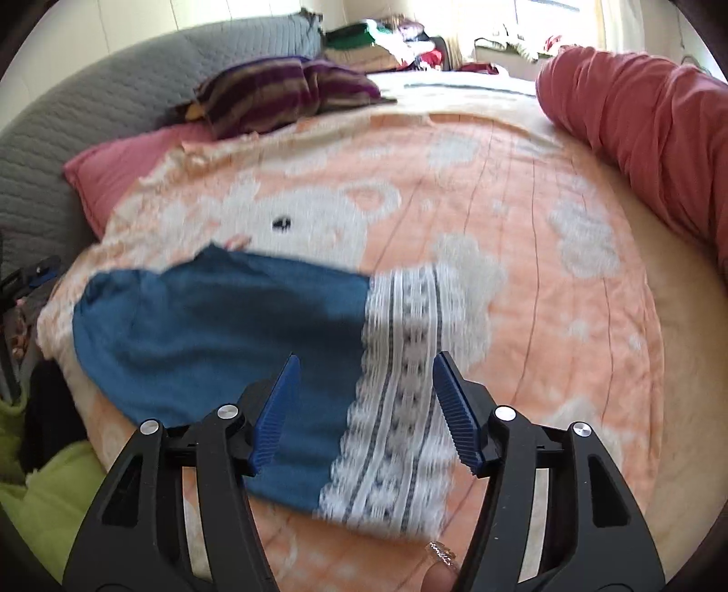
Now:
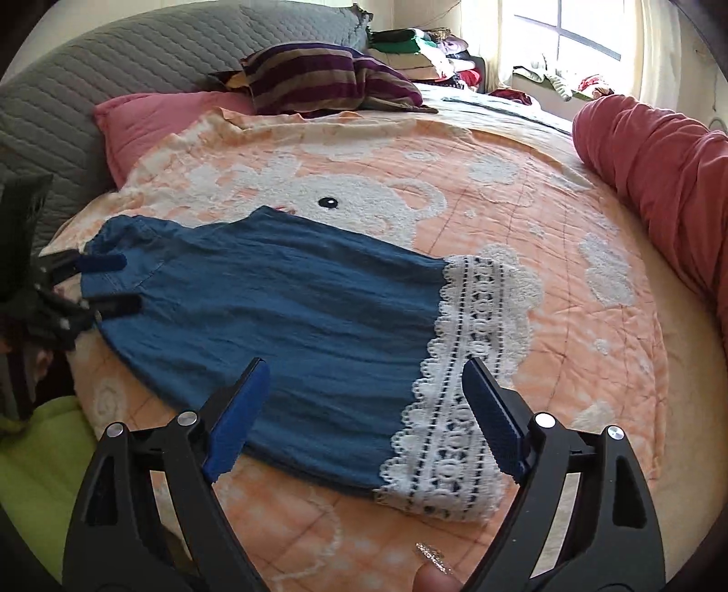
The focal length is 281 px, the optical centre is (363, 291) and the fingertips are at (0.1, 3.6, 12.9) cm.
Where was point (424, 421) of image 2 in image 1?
[361, 447]
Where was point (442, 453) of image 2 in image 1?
[378, 479]
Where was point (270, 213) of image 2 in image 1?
[216, 251]
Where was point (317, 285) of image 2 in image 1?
[263, 317]
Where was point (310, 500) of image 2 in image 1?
[268, 518]
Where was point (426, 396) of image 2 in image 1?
[362, 421]
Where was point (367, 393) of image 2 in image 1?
[307, 420]
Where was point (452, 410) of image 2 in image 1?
[389, 435]
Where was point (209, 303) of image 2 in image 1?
[175, 347]
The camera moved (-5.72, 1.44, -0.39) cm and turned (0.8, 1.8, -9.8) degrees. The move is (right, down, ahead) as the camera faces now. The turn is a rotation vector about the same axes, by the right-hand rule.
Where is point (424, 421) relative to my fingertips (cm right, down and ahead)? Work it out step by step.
Same point in image 1: (361, 447)
Lens distortion: too large to triangulate
Depth: about 15.1 cm
Right of the camera: about 3.6 cm
Down from the camera: about 7.7 cm
From the fingertips = (right, down, depth) - fingertips = (3.6, 7.7, 15.1) - (0.1, 3.6, 12.9) = (3.5, 4.1, 2.2) cm
Is that point where the fingertips would close? no
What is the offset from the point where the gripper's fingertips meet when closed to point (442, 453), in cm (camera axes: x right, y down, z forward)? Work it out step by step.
Same point in image 1: (378, 479)
Lens distortion: too large to triangulate
Depth: about 13.3 cm
Right of the camera: about 4.4 cm
Down from the camera: about 9.0 cm
From the fingertips = (right, down, depth) - fingertips = (4.4, 9.0, 13.3) - (0.1, 3.6, 12.9) = (4.3, 5.4, 0.4) cm
Is that point where the fingertips would close? no
